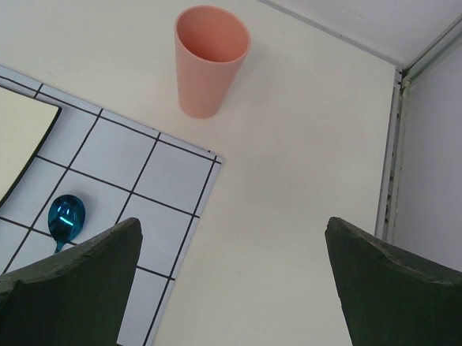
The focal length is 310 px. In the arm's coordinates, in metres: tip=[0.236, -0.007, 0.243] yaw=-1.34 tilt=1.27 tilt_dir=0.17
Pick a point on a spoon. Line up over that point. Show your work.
Spoon: pixel (66, 218)
Going straight down, the gripper lands at: (193, 274)
Gap right in the image ≈ -0.143 m
Gap up in the image ≈ 0.053 m
Image right, in the arm's axes = (cos(yaw), sin(yaw)) = (cos(-1.34), sin(-1.34)) = (0.229, -0.973)
Image up, in the arm's axes = (-sin(yaw), cos(yaw)) = (0.973, 0.229)
Move = gap right · image right + gap up · image up = -0.143 · (0.229, -0.973) + 0.053 · (0.973, 0.229) = (0.019, 0.151) m
New position = tip + move = (0.236, -0.007) + (0.019, 0.151) = (0.255, 0.144) m
Length of the move = √(0.019² + 0.151²) = 0.152 m
Already lined up (within 0.02 m)? 0.152 ≥ 0.02, so no
